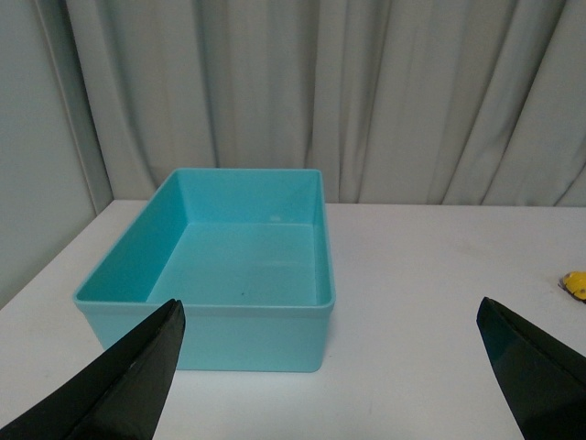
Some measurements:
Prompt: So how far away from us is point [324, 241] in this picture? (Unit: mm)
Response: 395 mm

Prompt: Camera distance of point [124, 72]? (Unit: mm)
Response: 571 mm

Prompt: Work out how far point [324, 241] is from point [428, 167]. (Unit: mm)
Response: 331 mm

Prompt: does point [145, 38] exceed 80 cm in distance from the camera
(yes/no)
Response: no

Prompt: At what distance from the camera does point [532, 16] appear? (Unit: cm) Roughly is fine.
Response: 50 cm

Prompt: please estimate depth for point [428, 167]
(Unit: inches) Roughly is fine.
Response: 25 in

